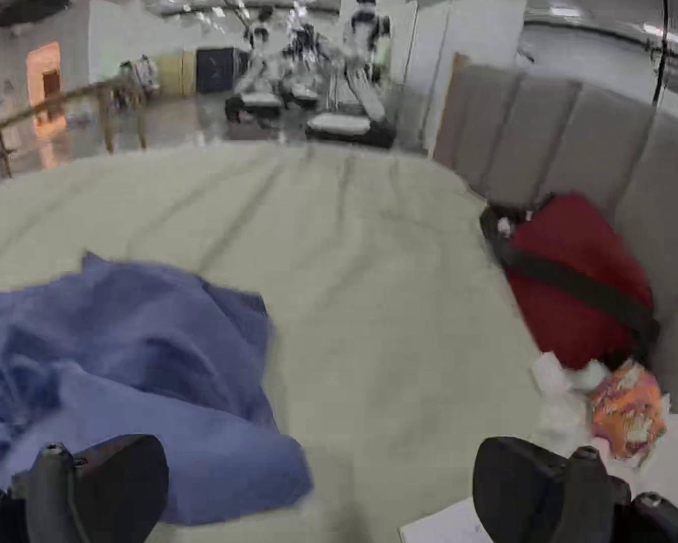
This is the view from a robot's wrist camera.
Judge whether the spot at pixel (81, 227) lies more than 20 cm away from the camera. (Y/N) Y
